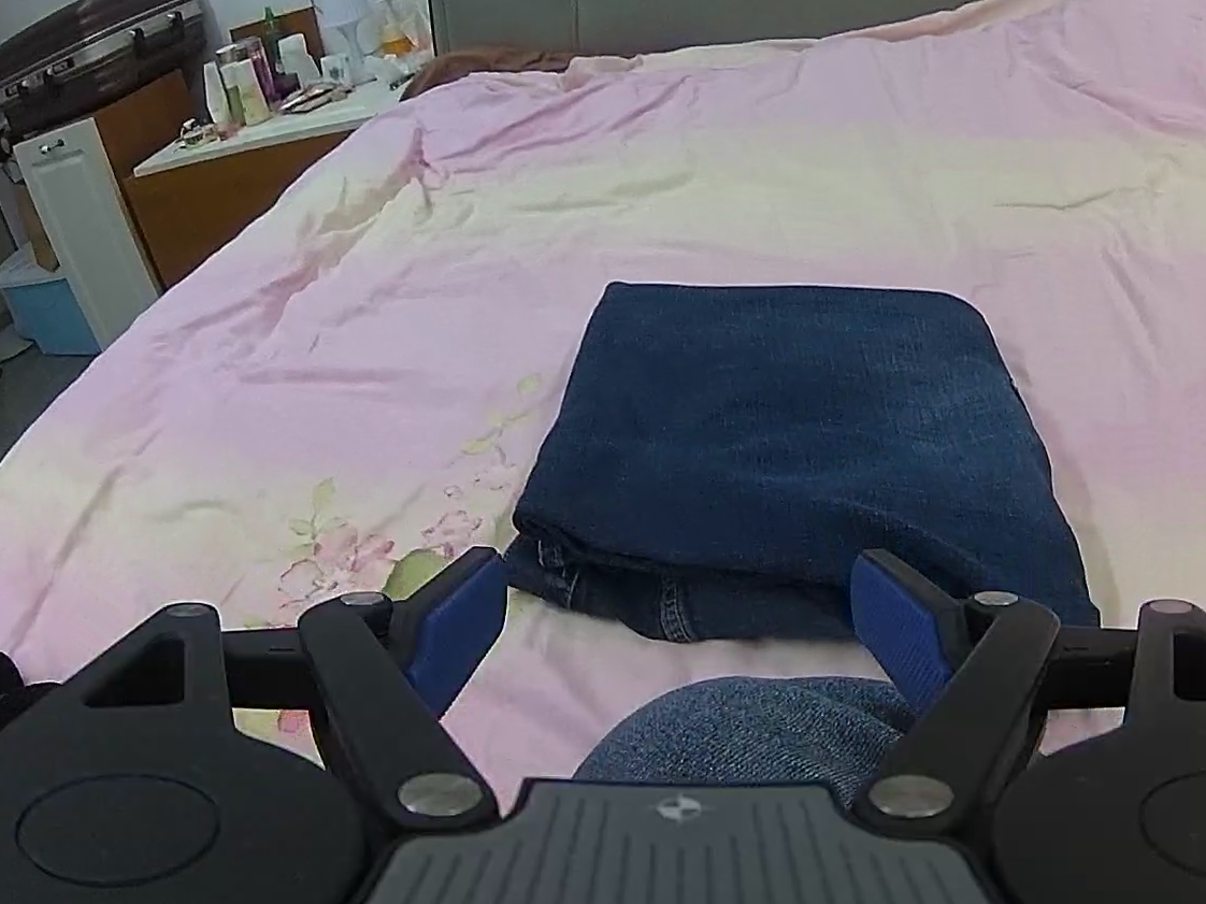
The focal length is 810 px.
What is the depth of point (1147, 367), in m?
0.481
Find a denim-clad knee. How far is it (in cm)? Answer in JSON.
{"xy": [740, 729], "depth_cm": 20.4}
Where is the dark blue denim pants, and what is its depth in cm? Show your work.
Pixel: (793, 449)
Edges: (536, 462), (1051, 469)
Size in pixels = sqrt((1051 - 536)**2 + (469 - 462)**2) = 515 px
Physical size ~ 27.2 cm
Distance from the camera = focal length * physical size / size in pixels = 810 * 27.2 / 515 = 42.8 cm
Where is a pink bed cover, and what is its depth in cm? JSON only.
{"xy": [998, 191], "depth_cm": 69.4}
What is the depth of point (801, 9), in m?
1.193
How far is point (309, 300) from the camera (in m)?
0.684
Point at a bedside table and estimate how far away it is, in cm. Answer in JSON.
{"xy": [267, 170], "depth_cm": 141.0}
